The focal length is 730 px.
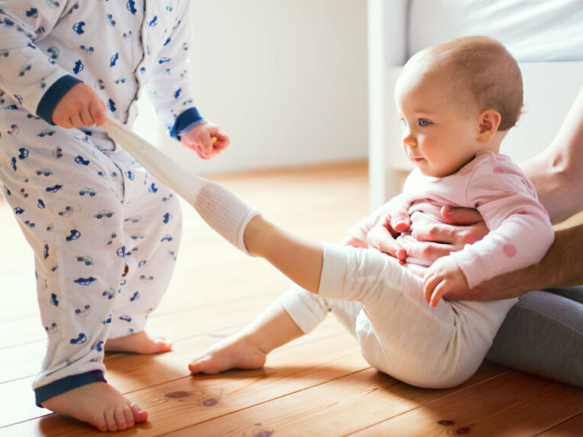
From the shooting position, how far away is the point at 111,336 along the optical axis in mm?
1154

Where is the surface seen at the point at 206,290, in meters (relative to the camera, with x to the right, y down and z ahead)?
(-0.18, 0.15, 1.52)

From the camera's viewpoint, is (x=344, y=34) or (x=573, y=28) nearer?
(x=573, y=28)

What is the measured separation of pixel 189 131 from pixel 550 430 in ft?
2.25

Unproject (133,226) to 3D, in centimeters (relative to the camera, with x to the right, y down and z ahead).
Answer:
(-24, 1, 110)

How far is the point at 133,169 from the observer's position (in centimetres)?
104

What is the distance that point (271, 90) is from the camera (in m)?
3.54

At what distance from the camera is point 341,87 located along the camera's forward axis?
3823 mm

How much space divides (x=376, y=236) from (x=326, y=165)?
8.71ft

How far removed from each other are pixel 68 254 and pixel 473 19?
104cm

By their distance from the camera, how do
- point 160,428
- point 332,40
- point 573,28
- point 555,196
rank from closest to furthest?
1. point 160,428
2. point 555,196
3. point 573,28
4. point 332,40

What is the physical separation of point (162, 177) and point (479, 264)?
0.41m

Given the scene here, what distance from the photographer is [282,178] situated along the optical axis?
3.22 m

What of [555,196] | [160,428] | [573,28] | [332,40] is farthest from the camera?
[332,40]

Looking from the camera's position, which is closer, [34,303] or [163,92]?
[163,92]

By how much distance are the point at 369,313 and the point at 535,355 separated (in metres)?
0.25

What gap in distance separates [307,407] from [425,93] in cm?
44

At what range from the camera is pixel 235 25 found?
3357 millimetres

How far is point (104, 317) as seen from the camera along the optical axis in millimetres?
954

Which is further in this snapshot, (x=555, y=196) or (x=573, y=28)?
(x=573, y=28)

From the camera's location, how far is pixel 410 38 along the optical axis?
170 centimetres

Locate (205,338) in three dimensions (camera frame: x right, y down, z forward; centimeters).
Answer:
(-15, 20, 122)

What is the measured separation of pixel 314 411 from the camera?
93cm
